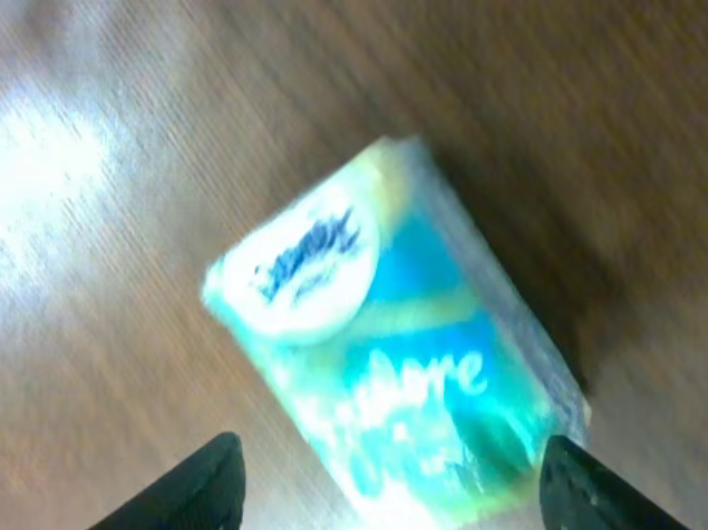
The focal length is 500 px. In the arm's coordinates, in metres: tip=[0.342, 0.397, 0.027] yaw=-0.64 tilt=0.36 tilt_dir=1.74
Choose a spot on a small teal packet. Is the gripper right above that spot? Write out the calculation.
Small teal packet: at (360, 294)
Spot straight below the gripper: (388, 460)
Offset right in the picture ≈ -0.004 m
Offset up in the picture ≈ 0.032 m
Picture right, in the arm's axes = (cos(yaw), sin(yaw)) = (cos(-0.64), sin(-0.64)) = (0.802, -0.597)
Picture up, in the arm's axes = (-sin(yaw), cos(yaw)) = (0.597, 0.802)
Move = offset right × picture right + offset up × picture up = -0.004 × (0.802, -0.597) + 0.032 × (0.597, 0.802) = (0.016, 0.028) m
Goal = tip + move = (0.342, 0.397) + (0.016, 0.028) = (0.358, 0.425) m
Distance to move = √(0.016² + 0.028²) = 0.032 m
Lined up (within 0.02 m)? 0.032 ≥ 0.02, so no
